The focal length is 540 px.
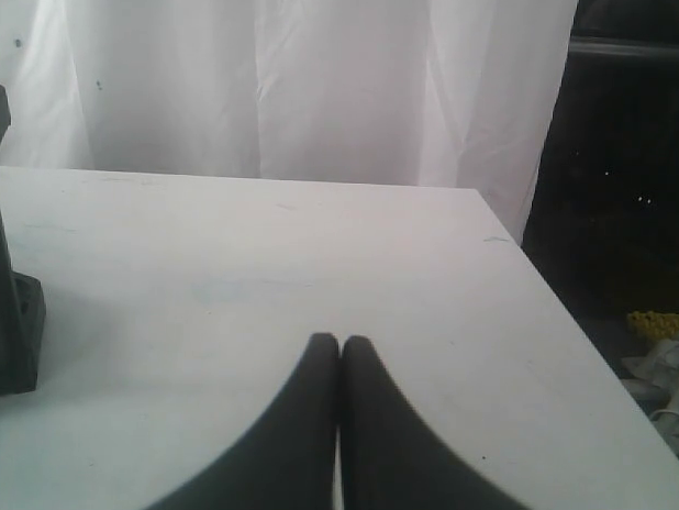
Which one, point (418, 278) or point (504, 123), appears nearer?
point (418, 278)

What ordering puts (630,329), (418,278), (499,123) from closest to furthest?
(418,278), (499,123), (630,329)

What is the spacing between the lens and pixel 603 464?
0.349 metres

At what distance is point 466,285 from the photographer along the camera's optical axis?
19.18 inches

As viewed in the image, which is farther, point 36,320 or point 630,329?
point 630,329

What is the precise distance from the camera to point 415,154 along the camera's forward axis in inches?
27.41

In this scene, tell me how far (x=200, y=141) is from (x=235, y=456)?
0.656 meters

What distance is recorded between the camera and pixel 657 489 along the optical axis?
0.337 meters

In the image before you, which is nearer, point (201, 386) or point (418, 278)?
point (201, 386)

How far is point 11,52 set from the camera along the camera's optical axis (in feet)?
2.018

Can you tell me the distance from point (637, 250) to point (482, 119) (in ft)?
2.109

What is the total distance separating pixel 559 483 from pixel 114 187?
50.9 centimetres

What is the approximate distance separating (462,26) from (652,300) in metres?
0.848

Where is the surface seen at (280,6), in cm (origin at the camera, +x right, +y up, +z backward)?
(-6.4, 27.1, -58.3)

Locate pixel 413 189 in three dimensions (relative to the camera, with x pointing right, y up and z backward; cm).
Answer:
(9.0, 7.9, -65.1)

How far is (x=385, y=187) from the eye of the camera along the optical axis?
65.1 centimetres

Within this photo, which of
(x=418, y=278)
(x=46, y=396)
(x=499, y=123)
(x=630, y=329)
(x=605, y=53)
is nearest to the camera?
(x=46, y=396)

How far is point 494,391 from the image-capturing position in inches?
15.28

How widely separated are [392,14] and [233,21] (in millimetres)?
176

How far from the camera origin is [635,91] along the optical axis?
885mm

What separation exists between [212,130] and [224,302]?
0.310m

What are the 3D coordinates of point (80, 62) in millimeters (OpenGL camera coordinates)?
(-299, 223, -623)

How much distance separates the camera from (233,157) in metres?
0.699
